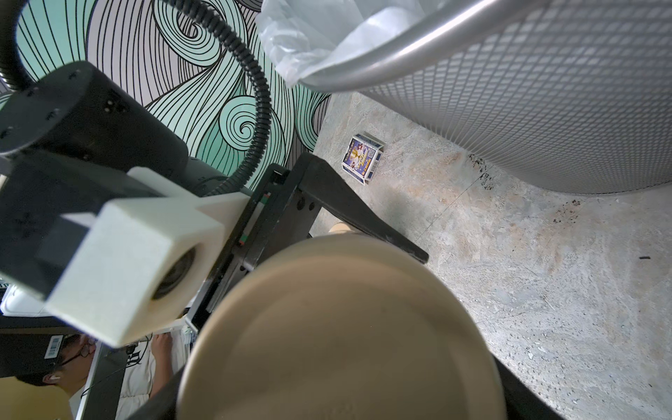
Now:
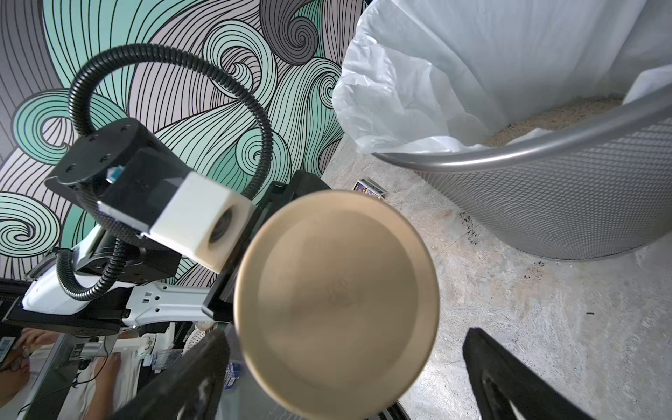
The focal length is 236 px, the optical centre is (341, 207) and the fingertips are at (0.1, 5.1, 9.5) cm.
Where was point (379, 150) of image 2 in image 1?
[304, 72]
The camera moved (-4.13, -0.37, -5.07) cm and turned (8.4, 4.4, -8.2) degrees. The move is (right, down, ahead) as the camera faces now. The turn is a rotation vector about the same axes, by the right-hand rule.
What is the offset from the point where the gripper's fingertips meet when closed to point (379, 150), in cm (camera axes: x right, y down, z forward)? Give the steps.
Match in image 1: (304, 72)
Lens distortion: small
Corrected for the turn = (304, 72) rotated by (-8.4, -4.4, 8.2) degrees = (305, 109)
Disparity in x = 305 - 379 = -74 px
Pixels from centre = 305 - 341 = -36 px
Depth = (focal length * move right - pixels from centre * move ahead) / disparity = (236 * (-4.13) - (-36) * (-5.07)) / (-74) = (-974.68 - 182.52) / (-74) = -1157.2 / (-74) = 15.6 cm
Right of the camera: about 2.5 cm
Down from the camera: about -3.6 cm
Offset = (right, down, depth) - fingertips = (2.5, -3.6, 15.6) - (0.1, 5.1, 9.5) = (2.4, -8.7, 6.1) cm
If I closed now, would that point be between the fingertips? no
